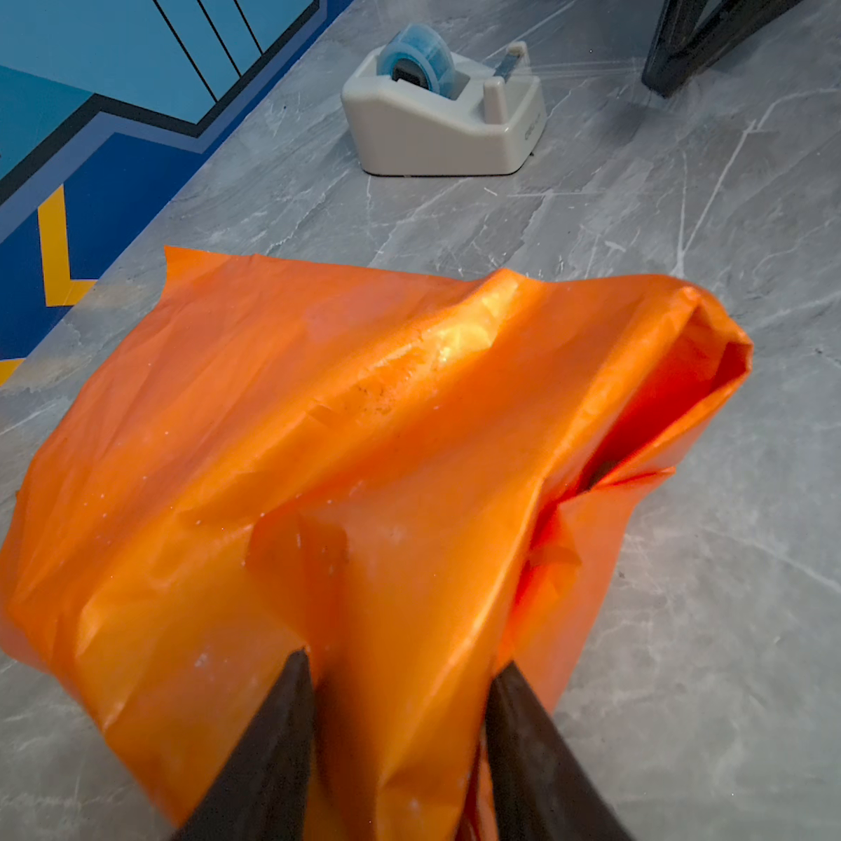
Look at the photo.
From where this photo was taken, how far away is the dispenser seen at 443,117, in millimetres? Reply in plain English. The dispenser seen at 443,117 lies at roughly 267 mm from the camera.
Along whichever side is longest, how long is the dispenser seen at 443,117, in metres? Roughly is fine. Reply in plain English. The overall length of the dispenser seen at 443,117 works out to 0.12 m.
